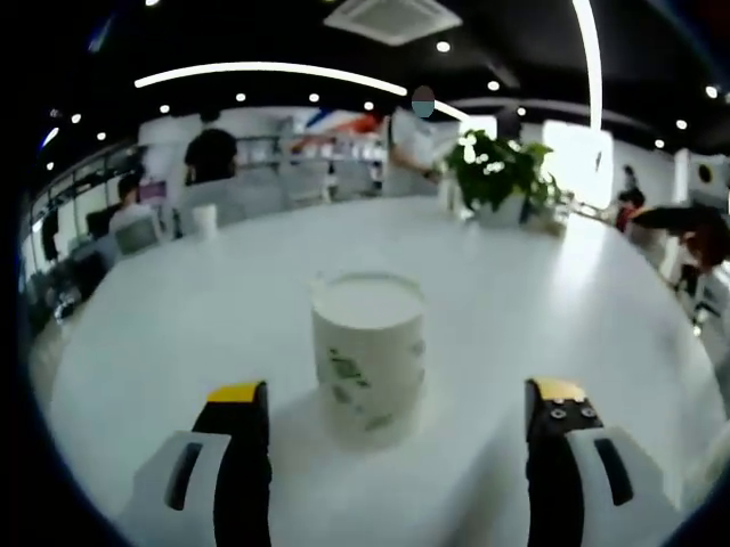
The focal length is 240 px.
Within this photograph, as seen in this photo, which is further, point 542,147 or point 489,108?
point 489,108

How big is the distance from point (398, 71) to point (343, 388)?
4.84 meters

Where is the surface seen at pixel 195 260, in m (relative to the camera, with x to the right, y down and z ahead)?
(-0.398, -0.041, 0.376)

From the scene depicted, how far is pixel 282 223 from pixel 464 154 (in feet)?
1.82

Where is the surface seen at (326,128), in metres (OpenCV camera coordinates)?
(-1.387, -3.301, 4.396)

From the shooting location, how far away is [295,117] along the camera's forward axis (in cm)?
388.9

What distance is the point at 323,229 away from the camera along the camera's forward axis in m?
0.56

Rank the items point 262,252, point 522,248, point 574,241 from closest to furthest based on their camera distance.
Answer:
point 262,252, point 522,248, point 574,241

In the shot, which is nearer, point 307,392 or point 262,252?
point 307,392

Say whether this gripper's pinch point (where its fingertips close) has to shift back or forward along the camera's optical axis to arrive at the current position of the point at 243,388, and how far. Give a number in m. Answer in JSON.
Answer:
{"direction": "back", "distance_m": 0.039}

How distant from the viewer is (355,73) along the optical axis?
303.4 cm

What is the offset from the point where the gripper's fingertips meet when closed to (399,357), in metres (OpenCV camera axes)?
(0.007, -0.015, -0.017)

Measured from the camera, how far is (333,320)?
98 millimetres

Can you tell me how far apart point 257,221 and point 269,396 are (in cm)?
70.6

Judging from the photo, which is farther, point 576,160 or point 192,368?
point 576,160

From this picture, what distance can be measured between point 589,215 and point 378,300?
3.30 metres

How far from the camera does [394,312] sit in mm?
106

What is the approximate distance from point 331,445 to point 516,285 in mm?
296

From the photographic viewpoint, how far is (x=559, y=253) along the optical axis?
458 mm

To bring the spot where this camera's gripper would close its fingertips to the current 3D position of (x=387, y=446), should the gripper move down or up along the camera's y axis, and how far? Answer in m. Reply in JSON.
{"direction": "down", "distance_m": 0.044}

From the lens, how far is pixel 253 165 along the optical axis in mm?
3589

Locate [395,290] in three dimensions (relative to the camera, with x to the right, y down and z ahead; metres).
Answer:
(0.002, 0.005, 0.122)

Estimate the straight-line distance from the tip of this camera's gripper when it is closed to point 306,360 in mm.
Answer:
84

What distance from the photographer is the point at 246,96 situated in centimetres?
297.6

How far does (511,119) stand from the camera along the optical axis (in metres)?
1.55

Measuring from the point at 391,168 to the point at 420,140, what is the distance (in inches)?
9.87

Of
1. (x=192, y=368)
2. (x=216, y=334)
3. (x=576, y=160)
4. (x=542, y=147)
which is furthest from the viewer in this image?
(x=576, y=160)
